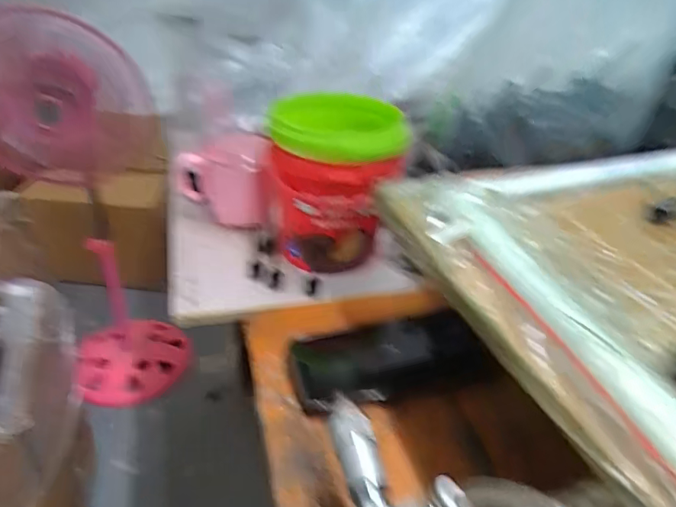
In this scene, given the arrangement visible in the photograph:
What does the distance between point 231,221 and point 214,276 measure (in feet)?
0.396

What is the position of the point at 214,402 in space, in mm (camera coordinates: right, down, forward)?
(-313, 377, 1301)

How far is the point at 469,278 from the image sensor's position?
0.302 meters

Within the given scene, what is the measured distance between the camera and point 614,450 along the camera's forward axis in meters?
0.201

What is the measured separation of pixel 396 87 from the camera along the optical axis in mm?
590

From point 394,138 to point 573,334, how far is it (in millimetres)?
274

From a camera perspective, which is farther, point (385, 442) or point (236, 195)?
point (236, 195)

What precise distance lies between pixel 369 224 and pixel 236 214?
7.07 inches

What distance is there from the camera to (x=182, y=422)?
1243 millimetres

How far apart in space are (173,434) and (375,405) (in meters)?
0.998

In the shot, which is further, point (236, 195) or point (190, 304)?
point (236, 195)

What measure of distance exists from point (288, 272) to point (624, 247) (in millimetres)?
298

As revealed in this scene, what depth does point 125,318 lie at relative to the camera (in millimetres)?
1509

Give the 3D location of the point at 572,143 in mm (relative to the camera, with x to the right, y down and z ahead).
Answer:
(214, -101, 468)

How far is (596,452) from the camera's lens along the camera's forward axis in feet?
0.670

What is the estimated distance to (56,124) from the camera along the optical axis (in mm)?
963

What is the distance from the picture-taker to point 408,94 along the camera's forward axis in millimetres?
621

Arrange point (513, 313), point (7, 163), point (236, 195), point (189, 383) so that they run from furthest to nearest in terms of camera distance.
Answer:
point (189, 383)
point (7, 163)
point (236, 195)
point (513, 313)

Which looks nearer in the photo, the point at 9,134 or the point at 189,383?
the point at 9,134

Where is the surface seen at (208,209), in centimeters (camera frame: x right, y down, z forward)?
(-15.8, -5.3, 62.4)

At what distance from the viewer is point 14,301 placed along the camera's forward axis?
2.839 feet

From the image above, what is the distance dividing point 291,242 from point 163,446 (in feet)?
2.966

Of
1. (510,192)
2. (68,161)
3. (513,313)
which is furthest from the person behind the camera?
(68,161)
